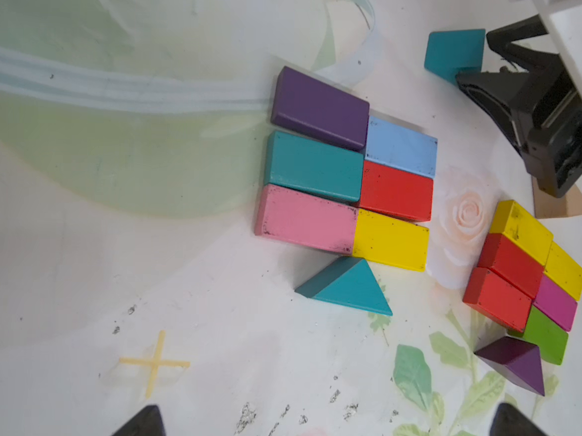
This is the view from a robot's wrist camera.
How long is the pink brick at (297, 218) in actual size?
The length of the pink brick at (297, 218) is about 6.1 cm.

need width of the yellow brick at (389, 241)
From the image, the width of the yellow brick at (389, 241) is estimated at 2.9 cm.

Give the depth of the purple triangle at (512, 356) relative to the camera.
Along the camera's viewing axis, the purple triangle at (512, 356) is 25.9 cm out.

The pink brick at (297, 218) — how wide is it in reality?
The pink brick at (297, 218) is approximately 2.8 cm in width.

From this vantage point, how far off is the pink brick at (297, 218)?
From where the picture was taken, the pink brick at (297, 218) is about 19.6 cm away.

